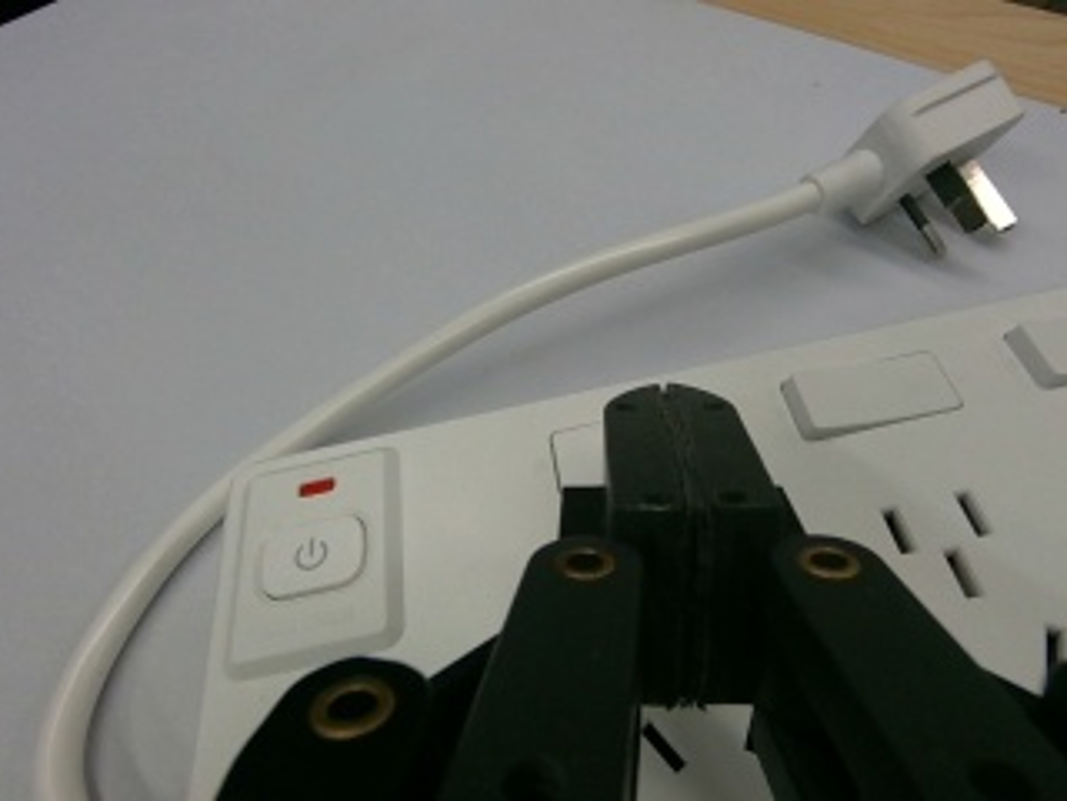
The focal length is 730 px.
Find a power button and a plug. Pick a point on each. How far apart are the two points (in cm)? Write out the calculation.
Power button: at (315, 552), depth ≈ 12.3 cm
Plug: at (925, 141), depth ≈ 16.4 cm
Offset in the image plane ≈ 14.8 cm
Depth offset = 16.4 - 12.3 = 4.1 cm
Total distance = √(offset in the image plane² + depth offset²) = √(14.8² + 4.1²) = 15.4 cm
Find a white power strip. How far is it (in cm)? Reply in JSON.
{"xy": [1048, 442], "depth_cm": 12.3}
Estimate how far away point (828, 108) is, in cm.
23.1
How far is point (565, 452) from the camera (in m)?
0.132
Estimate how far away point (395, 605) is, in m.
0.118
